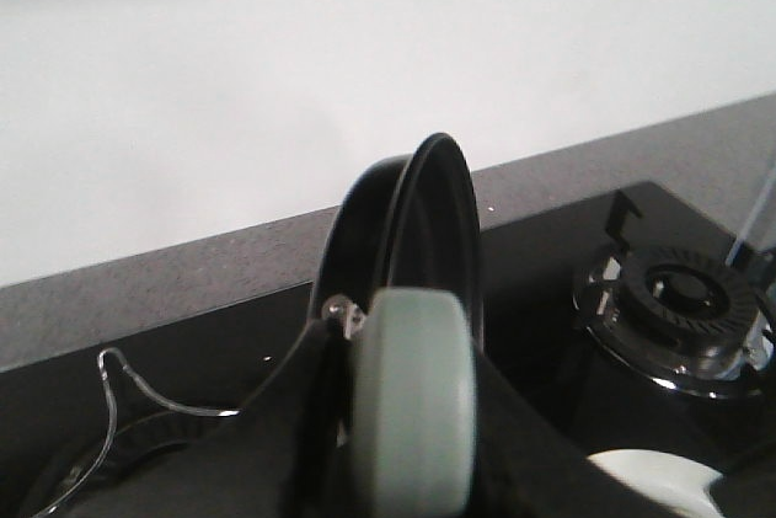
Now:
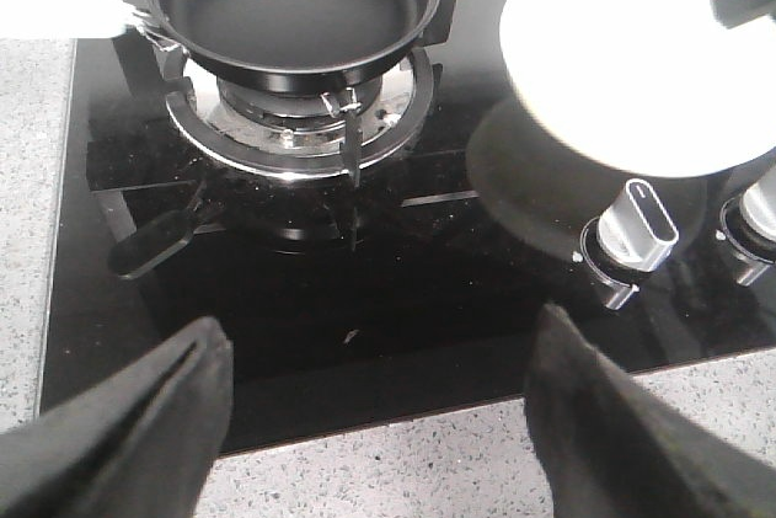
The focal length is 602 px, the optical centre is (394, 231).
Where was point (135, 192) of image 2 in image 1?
out of view
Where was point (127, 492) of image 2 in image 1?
on the gripper
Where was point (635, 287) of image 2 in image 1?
out of view
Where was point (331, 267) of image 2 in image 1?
out of view
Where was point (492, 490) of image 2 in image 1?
out of view
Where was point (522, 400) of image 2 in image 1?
out of view
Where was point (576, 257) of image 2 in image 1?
out of view
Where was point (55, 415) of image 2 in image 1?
on the gripper
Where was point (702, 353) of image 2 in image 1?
out of view
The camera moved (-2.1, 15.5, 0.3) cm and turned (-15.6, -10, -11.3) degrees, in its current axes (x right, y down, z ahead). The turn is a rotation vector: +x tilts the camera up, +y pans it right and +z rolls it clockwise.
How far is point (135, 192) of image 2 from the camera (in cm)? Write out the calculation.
Match in image 1: out of view, so can't triangulate
Estimated depth ≈ 35.5 cm
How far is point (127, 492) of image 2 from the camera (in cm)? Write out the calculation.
Match in image 1: it moves with the camera, so can't triangulate
Estimated depth ≈ 7.5 cm
